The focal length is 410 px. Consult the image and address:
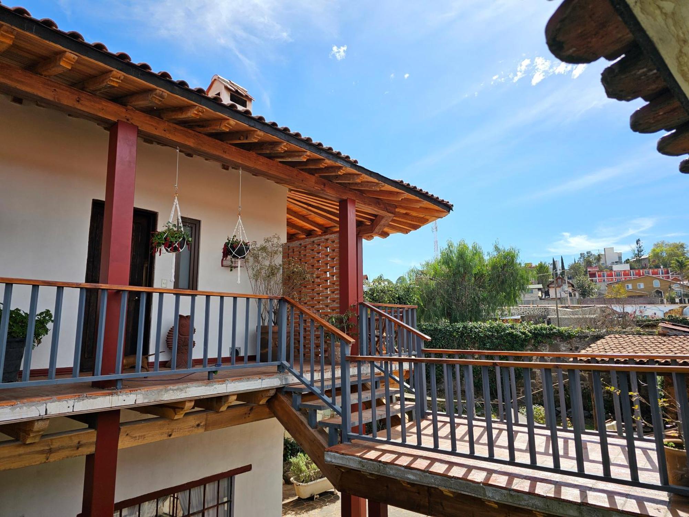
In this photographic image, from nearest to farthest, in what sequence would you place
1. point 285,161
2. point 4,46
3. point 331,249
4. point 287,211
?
point 4,46, point 285,161, point 331,249, point 287,211

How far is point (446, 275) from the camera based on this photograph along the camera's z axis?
21.4 meters

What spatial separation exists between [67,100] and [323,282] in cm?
434

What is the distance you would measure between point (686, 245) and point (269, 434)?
74.6 metres

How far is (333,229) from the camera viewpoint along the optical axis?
9.35 meters

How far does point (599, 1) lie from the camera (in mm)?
1038

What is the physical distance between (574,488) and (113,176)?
459cm

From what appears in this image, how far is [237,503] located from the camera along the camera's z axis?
5902 mm

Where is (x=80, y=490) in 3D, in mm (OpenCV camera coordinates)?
(-2824, 2482, 4414)

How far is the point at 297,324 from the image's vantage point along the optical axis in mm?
6988

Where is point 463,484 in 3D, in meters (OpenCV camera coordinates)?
(0.92, 1.74, 3.17)

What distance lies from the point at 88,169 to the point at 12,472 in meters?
3.33

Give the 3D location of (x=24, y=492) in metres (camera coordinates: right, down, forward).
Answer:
(-3.16, 2.31, 4.08)

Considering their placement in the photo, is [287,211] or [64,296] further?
[287,211]

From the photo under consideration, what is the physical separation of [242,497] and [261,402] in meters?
2.35

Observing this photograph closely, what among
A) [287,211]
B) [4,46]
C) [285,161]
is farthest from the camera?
[287,211]

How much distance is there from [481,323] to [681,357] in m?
10.1

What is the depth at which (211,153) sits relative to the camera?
16.0ft

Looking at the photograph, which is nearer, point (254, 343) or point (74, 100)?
point (74, 100)

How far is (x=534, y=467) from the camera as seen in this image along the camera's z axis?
119 inches

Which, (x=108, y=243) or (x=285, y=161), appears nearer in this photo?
(x=108, y=243)

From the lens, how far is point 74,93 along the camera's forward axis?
148 inches

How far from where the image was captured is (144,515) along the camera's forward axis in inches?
196
